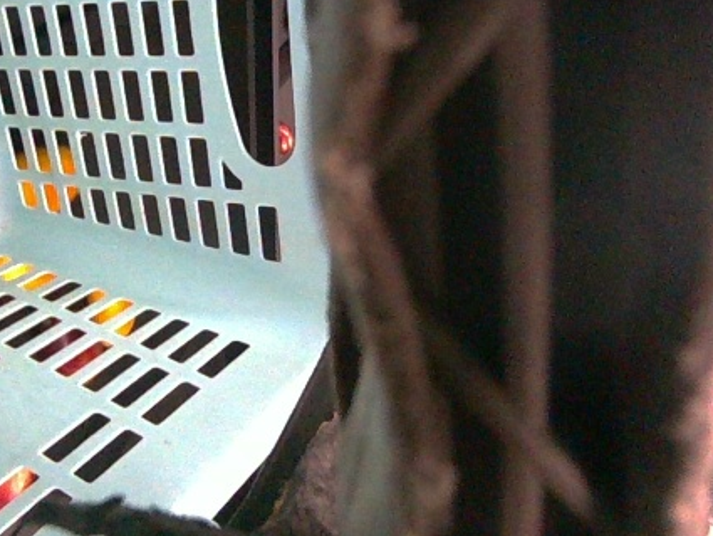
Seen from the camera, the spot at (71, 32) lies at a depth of 268 mm.
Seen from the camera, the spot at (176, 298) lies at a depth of 284 mm.
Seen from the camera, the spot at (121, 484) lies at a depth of 206 mm.
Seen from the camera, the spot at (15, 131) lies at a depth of 298 mm.
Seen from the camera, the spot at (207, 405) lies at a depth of 237 mm.
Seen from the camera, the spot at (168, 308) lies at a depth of 283 mm.
